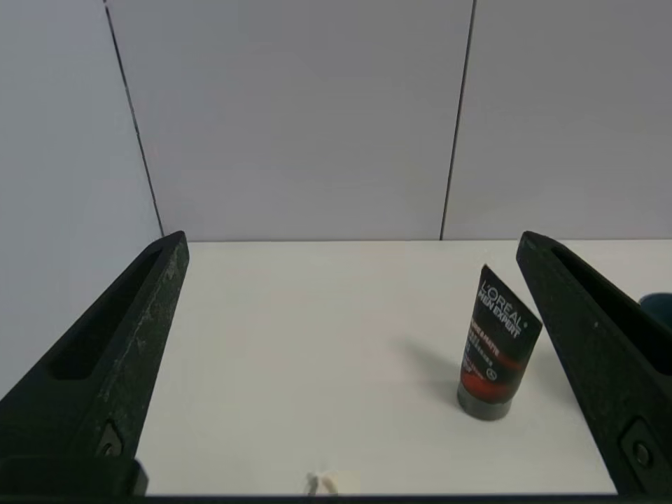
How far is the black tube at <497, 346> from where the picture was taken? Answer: 35.8 cm.
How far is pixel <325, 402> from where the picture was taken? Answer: 41.8 cm.
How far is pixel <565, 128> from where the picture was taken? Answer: 56.4 cm.
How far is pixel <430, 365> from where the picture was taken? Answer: 45.6 cm.
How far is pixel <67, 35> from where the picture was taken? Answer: 41.2 cm.
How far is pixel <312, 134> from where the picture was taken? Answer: 56.8 cm.
